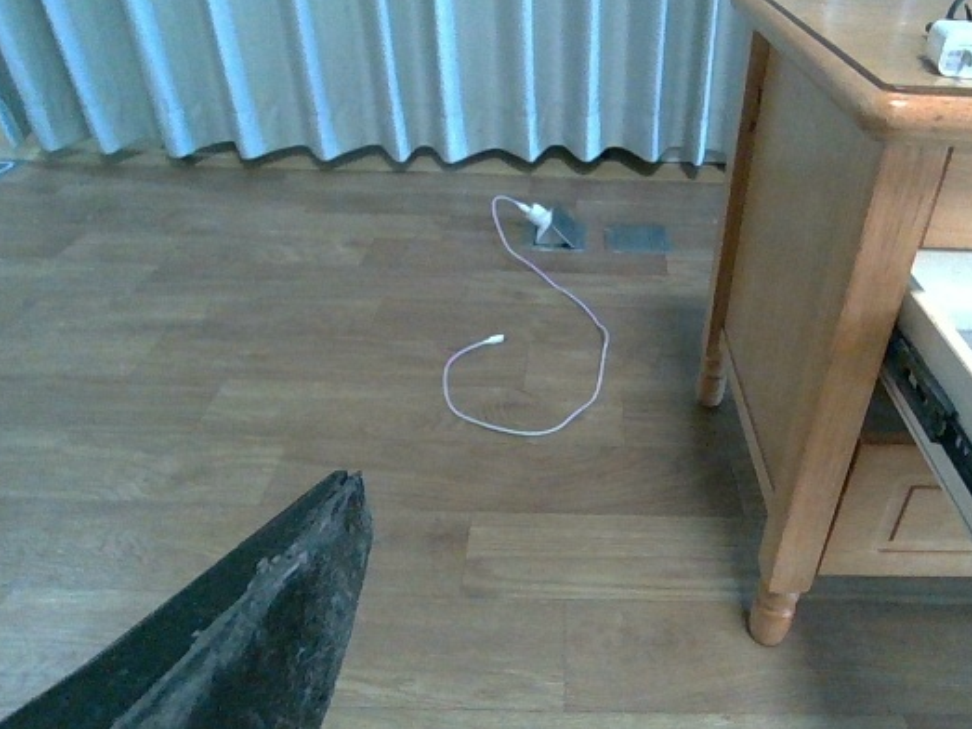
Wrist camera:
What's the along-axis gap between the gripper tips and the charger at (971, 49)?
About 35 cm
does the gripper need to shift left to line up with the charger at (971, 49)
No
